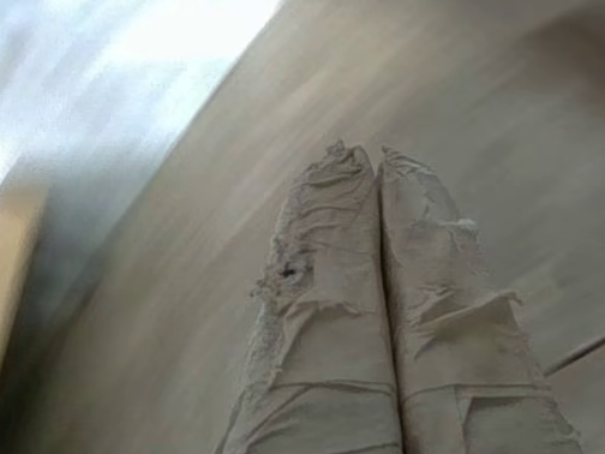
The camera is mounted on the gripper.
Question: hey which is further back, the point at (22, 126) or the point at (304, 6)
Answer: Probably the point at (22, 126).

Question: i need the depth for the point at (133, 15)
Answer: The camera is 0.707m from the point at (133, 15).

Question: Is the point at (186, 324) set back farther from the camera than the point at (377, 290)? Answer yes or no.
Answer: yes

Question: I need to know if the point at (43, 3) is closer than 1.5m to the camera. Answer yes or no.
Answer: yes

